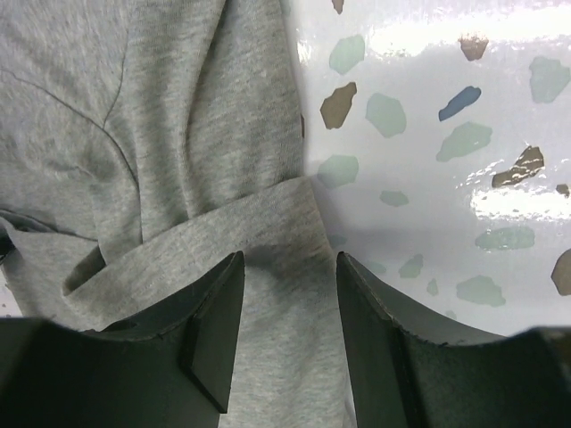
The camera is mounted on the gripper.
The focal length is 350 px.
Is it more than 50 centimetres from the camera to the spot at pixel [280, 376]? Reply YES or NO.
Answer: NO
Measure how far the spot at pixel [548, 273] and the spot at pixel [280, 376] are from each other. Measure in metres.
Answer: 0.132 metres
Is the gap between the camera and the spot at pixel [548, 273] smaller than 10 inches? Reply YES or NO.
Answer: YES
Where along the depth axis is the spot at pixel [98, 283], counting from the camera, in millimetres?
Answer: 171 millimetres
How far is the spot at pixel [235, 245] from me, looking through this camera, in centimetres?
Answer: 16.0 centimetres
